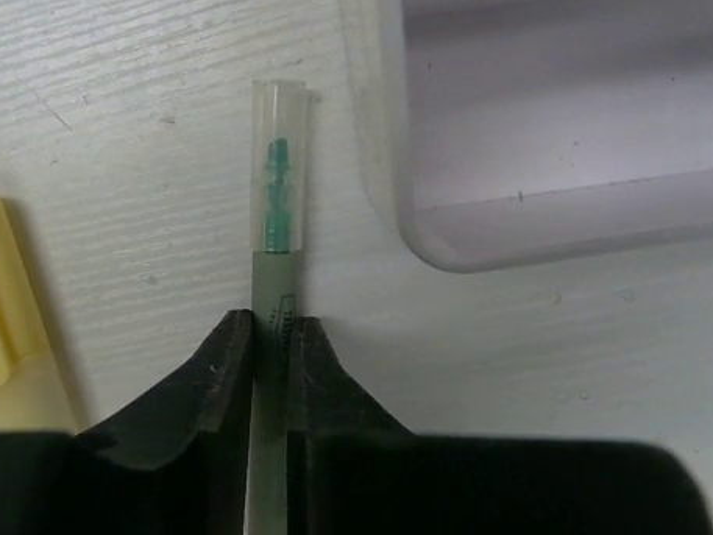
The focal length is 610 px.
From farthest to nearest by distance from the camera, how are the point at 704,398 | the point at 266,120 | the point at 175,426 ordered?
the point at 704,398
the point at 266,120
the point at 175,426

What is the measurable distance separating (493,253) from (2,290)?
0.12 meters

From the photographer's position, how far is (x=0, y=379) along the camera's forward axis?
0.13 metres

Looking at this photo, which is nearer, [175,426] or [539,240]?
[175,426]

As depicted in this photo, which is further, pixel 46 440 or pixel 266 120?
pixel 266 120

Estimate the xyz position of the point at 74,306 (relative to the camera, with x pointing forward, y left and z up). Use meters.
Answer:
(0.144, 0.070, -0.010)

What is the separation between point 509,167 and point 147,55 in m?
0.09

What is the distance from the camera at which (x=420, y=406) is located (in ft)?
0.51

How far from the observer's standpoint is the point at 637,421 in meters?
0.16

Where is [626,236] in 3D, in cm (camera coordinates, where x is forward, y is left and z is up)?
(15.1, -6.4, 0.7)

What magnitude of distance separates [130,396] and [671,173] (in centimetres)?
14.1

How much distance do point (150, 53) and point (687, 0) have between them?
0.12 m

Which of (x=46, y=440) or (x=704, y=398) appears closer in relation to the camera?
(x=46, y=440)

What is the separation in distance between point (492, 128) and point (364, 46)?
0.04 meters

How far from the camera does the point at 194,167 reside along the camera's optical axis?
0.463ft

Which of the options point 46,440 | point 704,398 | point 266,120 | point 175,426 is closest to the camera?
point 46,440

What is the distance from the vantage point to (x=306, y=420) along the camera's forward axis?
8.3 cm

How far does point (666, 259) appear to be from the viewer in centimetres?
15.3

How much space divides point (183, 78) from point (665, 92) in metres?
0.11

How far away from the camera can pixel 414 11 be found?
13.6 centimetres

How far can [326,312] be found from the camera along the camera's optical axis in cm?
14.9

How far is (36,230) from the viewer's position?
0.462 ft

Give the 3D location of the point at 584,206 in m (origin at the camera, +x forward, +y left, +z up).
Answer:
(0.149, -0.053, 0.014)
